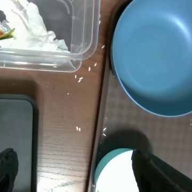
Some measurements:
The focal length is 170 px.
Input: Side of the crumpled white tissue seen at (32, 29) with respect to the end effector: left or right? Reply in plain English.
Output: The lateral correction needed for the crumpled white tissue seen at (32, 29) is to the left.
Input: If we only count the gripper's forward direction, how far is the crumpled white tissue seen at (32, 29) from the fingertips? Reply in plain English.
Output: Along the gripper's pointing direction, the crumpled white tissue seen at (32, 29) lies ahead of the fingertips by 166mm.
